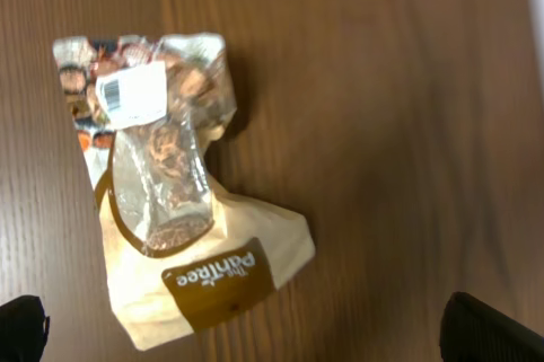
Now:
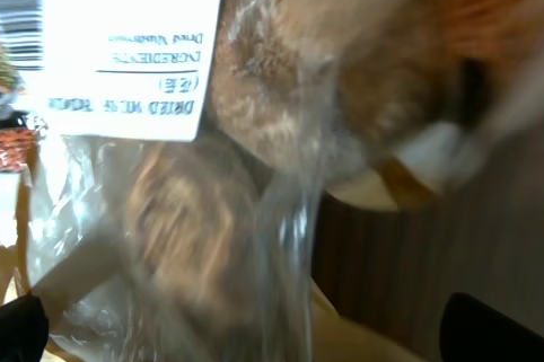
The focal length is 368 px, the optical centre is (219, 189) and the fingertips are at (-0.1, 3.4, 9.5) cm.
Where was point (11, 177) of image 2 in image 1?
[106, 150]
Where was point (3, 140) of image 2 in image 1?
[103, 139]
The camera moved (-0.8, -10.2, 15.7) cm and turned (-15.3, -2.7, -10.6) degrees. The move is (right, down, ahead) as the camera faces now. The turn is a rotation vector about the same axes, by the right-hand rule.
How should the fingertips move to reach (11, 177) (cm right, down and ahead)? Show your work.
In image 1: (106, 150)
Lens distortion: small
With the camera's turn undone = (106, 150) rotated by (15.3, 2.7, 10.6) degrees = (136, 26)
Disparity in y = 26 − 177 = -151 px
Pixels from centre = 26 − 189 = -163 px
Depth = (focal length × move down − pixels from centre × move ahead) / disparity = (368 × (-10.2) − (-163) × 15.7) / (-151) = (-3753.6 − (-2559.1)) / (-151) = -1194.5 / (-151) = 7.9 cm
Right of the camera = (x − centre x) × depth / focal length = (11 − 219) × 7.9 / 368 = -4.5 cm
Down from the camera = (y − centre y) × depth / focal length = (177 − 189) × 7.9 / 368 = -0.3 cm
Offset = (right, down, depth) − fingertips = (-4.5, -0.3, 7.9) − (-0.1, 3.4, 9.5) = (-4.4, -3.7, -1.6) cm
If I closed now, would that point be between the fingertips? no
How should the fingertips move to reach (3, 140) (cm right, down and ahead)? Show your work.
In image 1: (103, 139)
Lens distortion: small
With the camera's turn undone = (103, 139) rotated by (15.3, 2.7, 10.6) degrees = (134, 13)
Disparity in x = 134 − 3 = 131 px
Pixels from centre = 134 − 219 = -85 px
Depth = (focal length × move right − pixels from centre × move ahead) / disparity = (368 × (-0.8) − (-85) × 15.7) / 131 = (-294.4 − (-1334.5)) / 131 = 1040.1 / 131 = 7.9 cm
Right of the camera = (x − centre x) × depth / focal length = (3 − 219) × 7.9 / 368 = -4.6 cm
Down from the camera = (y − centre y) × depth / focal length = (140 − 189) × 7.9 / 368 = -1.1 cm
Offset = (right, down, depth) − fingertips = (-4.6, -1.1, 7.9) − (-0.1, 3.4, 9.5) = (-4.5, -4.5, -1.6) cm
If I closed now, would that point be between the fingertips? no
